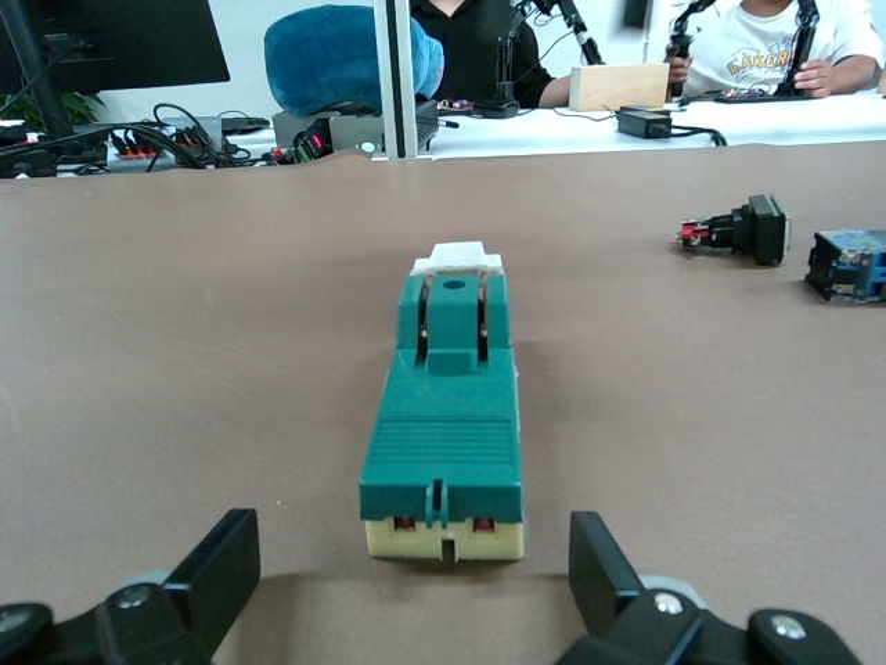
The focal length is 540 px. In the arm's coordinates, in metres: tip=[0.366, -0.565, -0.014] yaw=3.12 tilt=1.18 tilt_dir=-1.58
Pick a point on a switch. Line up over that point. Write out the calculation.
Switch: pixel (446, 430)
Where the gripper would land: (413, 541)
Error right in the picture: about 0.012 m
Error up in the picture: about 0.009 m
Picture right, in the arm's axes = (cos(yaw), sin(yaw)) = (cos(3.12), sin(3.12)) = (-1.000, 0.022)
Picture up, in the arm's axes = (-sin(yaw), cos(yaw)) = (-0.022, -1.000)
Move = error right * picture right + error up * picture up = 0.012 * (-1.000, 0.022) + 0.009 * (-0.022, -1.000) = (-0.012, -0.009) m
Target = tip + move = (0.366, -0.565) + (-0.012, -0.009) = (0.354, -0.574) m
Distance to move = sqrt((-0.012)^2 + (-0.009)^2) = 0.015 m
Lined up already (within 0.02 m)? 0.015 < 0.02, so yes
